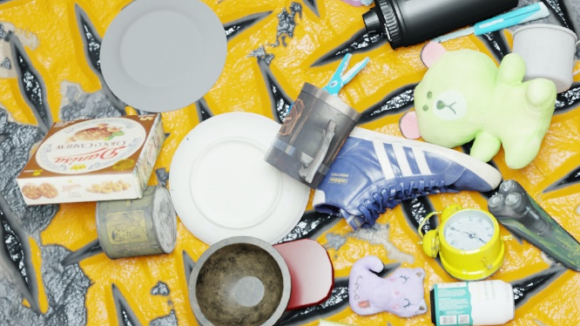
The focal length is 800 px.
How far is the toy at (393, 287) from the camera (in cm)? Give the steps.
Edges: (348, 286), (424, 286)
Real span ≈ 9.5 cm
Span in the image = 424 − 348 = 76 px
Depth = focal length × real span / span in the image = 800 × 9.5 / 76 = 100.0 cm
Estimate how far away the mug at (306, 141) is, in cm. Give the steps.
Edges: (335, 95), (289, 175)
Real span ≈ 11.0 cm
Span in the image = √((335 − 289)² + (175 − 95)²) = 92 px
Depth = focal length × real span / span in the image = 800 × 11.0 / 92 = 95.7 cm
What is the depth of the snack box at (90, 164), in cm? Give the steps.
Edges: (21, 171), (156, 162)
Real span ≈ 17.2 cm
Span in the image = √((156 − 21)² + (171 − 162)²) = 135 px
Depth = focal length × real span / span in the image = 800 × 17.2 / 135 = 101.9 cm
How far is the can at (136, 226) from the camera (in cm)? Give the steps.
Edges: (96, 221), (176, 221)
Real span ≈ 10.1 cm
Span in the image = 176 − 96 = 80 px
Depth = focal length × real span / span in the image = 800 × 10.1 / 80 = 101.0 cm
